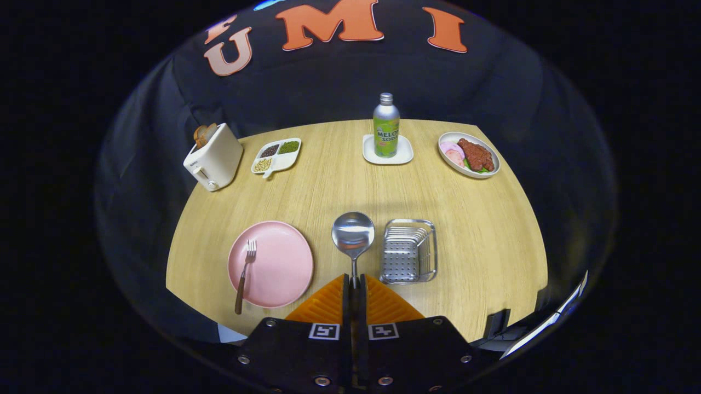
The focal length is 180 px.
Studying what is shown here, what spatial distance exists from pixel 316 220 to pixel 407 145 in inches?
13.37

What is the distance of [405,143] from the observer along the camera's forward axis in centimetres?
47.5

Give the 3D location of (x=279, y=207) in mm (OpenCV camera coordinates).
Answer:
(-181, 8, 407)

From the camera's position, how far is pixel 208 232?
0.377m

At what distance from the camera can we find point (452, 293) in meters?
0.248

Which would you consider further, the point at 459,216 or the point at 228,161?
the point at 228,161

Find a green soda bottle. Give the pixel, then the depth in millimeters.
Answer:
[386, 125], 357 millimeters

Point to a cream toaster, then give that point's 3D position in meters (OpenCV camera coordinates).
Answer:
(214,157), at (-0.398, -0.151, 0.378)

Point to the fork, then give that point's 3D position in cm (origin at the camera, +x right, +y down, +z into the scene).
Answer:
[245, 273], at (-22.1, 16.1, 28.7)

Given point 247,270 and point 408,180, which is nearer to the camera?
point 247,270

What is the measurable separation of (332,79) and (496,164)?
24.98 inches

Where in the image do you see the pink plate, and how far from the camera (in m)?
[276,268], 0.313 m

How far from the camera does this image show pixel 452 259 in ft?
0.940

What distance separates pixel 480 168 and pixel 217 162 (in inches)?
28.52

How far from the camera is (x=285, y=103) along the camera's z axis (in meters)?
0.601

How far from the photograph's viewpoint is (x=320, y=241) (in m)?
0.345

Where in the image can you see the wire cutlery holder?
(409,251)

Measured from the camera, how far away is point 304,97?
0.577 metres

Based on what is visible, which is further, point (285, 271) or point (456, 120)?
point (456, 120)

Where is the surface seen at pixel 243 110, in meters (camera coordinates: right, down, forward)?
(-0.528, -0.512, 0.621)

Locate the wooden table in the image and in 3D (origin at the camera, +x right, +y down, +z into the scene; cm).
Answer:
(329,186), at (-6.0, -4.7, 42.3)

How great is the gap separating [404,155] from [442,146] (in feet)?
0.394

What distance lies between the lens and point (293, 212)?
0.393 m
